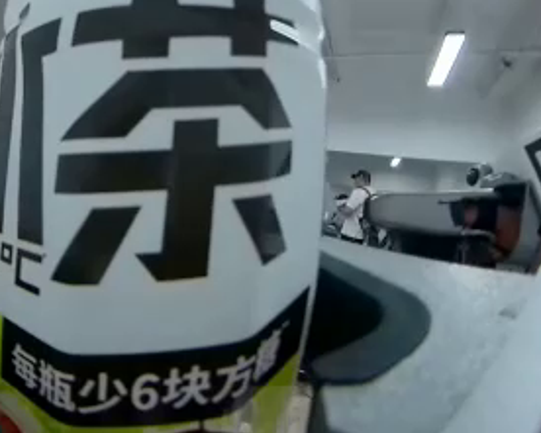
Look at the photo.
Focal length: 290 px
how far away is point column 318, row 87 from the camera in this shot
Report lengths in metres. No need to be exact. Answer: 0.10 metres
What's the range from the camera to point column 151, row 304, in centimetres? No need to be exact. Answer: 7 centimetres
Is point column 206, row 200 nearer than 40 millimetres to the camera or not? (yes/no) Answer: no
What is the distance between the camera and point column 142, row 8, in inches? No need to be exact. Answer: 2 inches
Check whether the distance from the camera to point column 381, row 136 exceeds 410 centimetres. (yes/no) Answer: yes
